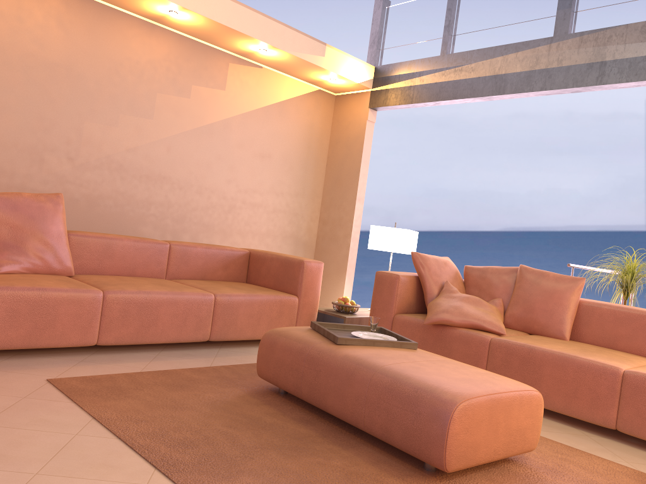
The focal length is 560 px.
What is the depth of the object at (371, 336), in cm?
290.6
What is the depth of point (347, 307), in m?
4.522
